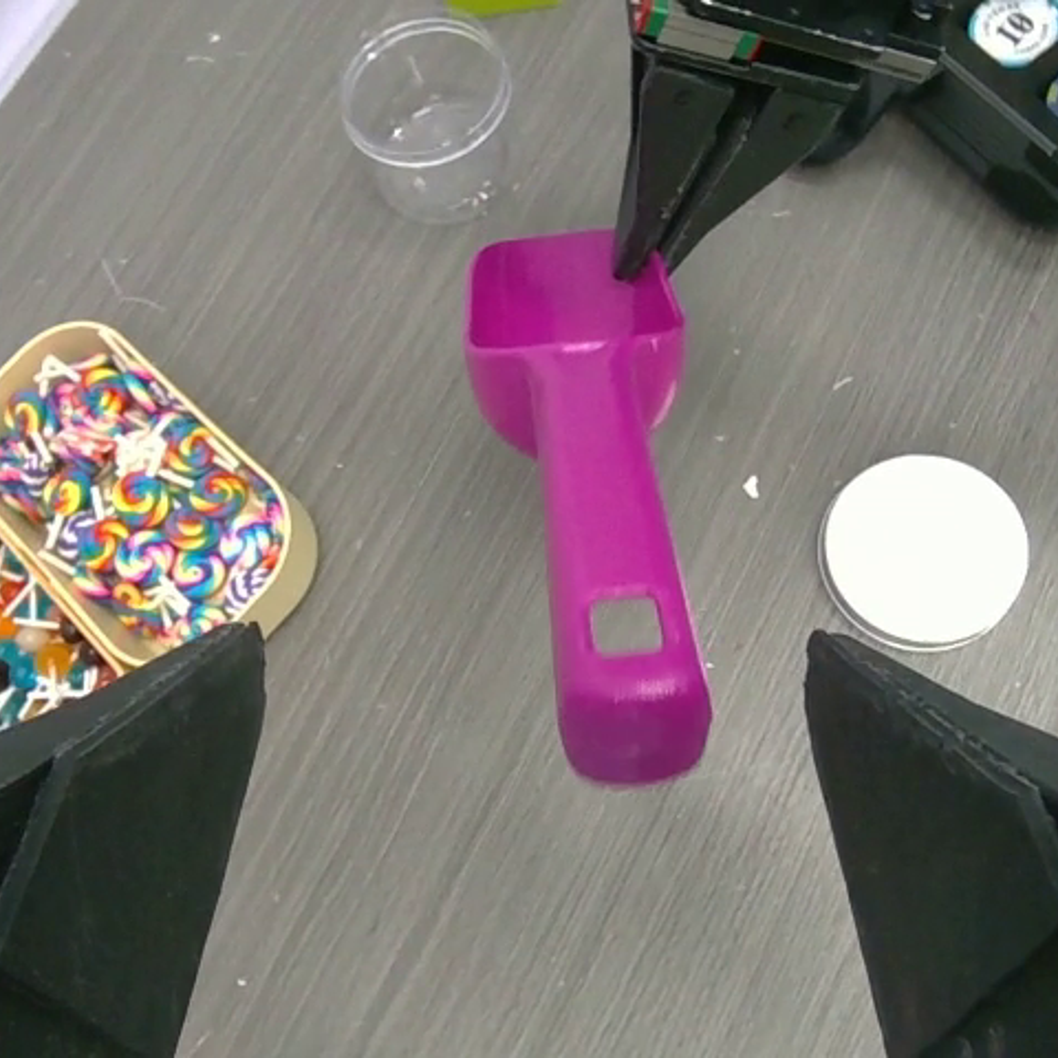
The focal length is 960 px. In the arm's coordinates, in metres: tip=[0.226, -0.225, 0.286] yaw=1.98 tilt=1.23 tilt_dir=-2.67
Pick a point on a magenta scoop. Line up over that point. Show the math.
Magenta scoop: pixel (605, 532)
Where the gripper would land: (655, 798)
Gap right in the picture ~ 0.011 m, ignoring height (the point only appears left of the landing spot because of the viewpoint)
Gap up in the picture ~ 0.023 m
Picture right, in the arm's axes = (cos(yaw), sin(yaw)) = (cos(1.98), sin(1.98)) = (-0.398, 0.917)
Picture up, in the arm's axes = (-sin(yaw), cos(yaw)) = (-0.917, -0.398)
Move = gap right * picture right + gap up * picture up = 0.011 * (-0.398, 0.917) + 0.023 * (-0.917, -0.398) = (-0.025, 0.001) m
Goal = tip + move = (0.226, -0.225) + (-0.025, 0.001) = (0.201, -0.224) m
Distance to move = sqrt((-0.025)**2 + 0.001**2) = 0.025 m
Lined up before the move (within 0.02 m)? 0.025 >= 0.02, so no
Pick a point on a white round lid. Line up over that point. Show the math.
White round lid: pixel (926, 554)
Where the gripper would land: (655, 798)
Gap right in the picture ~ 0.119 m
Gap up in the picture ~ 0.096 m
Picture right, in the arm's axes = (cos(yaw), sin(yaw)) = (cos(1.98), sin(1.98)) = (-0.398, 0.917)
Picture up, in the arm's axes = (-sin(yaw), cos(yaw)) = (-0.917, -0.398)
Move = gap right * picture right + gap up * picture up = 0.119 * (-0.398, 0.917) + 0.096 * (-0.917, -0.398) = (-0.135, 0.071) m
Goal = tip + move = (0.226, -0.225) + (-0.135, 0.071) = (0.091, -0.154) m
Distance to move = sqrt((-0.135)**2 + 0.071**2) = 0.153 m
Lined up before the move (within 0.02 m)? 0.153 >= 0.02, so no
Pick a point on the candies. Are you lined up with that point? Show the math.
Candies: pixel (135, 490)
Where the gripper would land: (655, 798)
Gap right in the picture ~ -0.233 m
Gap up in the picture ~ 0.139 m
Picture right, in the arm's axes = (cos(yaw), sin(yaw)) = (cos(1.98), sin(1.98)) = (-0.398, 0.917)
Picture up, in the arm's axes = (-sin(yaw), cos(yaw)) = (-0.917, -0.398)
Move = gap right * picture right + gap up * picture up = -0.233 * (-0.398, 0.917) + 0.139 * (-0.917, -0.398) = (-0.035, -0.269) m
Goal = tip + move = (0.226, -0.225) + (-0.035, -0.269) = (0.191, -0.494) m
Distance to move = sqrt((-0.035)**2 + (-0.269)**2) = 0.271 m
Lined up (within 0.02 m)? 0.271 >= 0.02, so no
